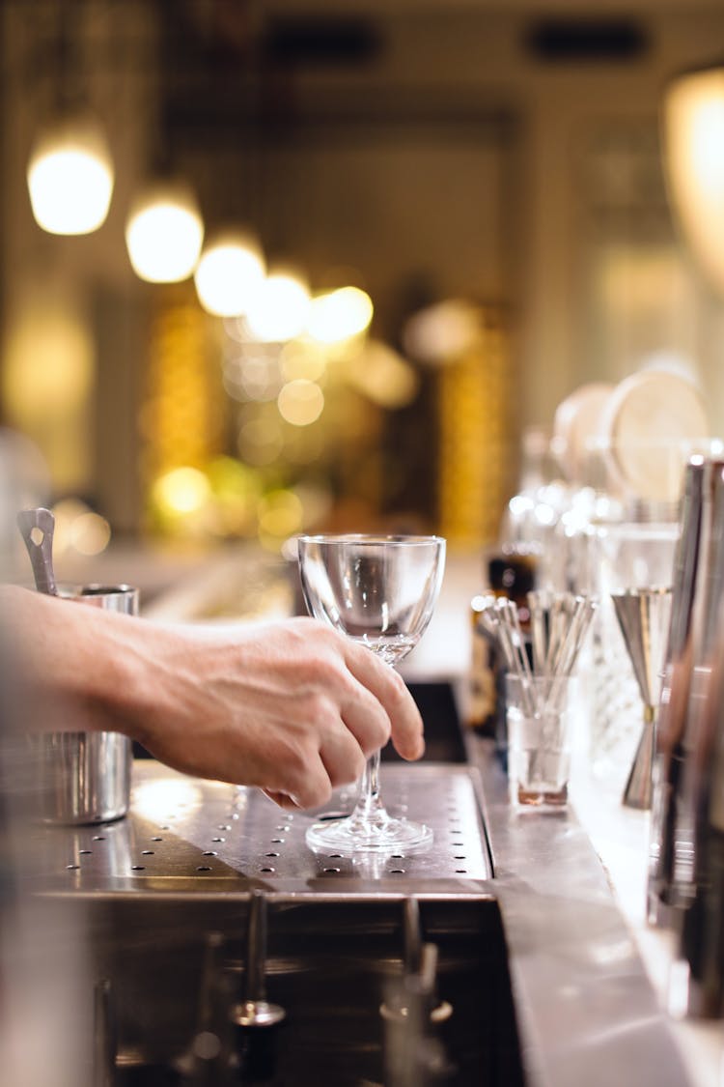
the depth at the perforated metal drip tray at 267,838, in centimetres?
99.9 cm
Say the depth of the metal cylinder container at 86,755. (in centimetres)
100.6 cm
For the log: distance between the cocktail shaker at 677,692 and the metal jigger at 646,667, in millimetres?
185 mm
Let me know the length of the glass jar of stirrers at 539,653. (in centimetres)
10.0 cm
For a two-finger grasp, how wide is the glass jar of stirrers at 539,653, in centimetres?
3.8 cm
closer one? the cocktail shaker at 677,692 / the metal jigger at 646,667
the cocktail shaker
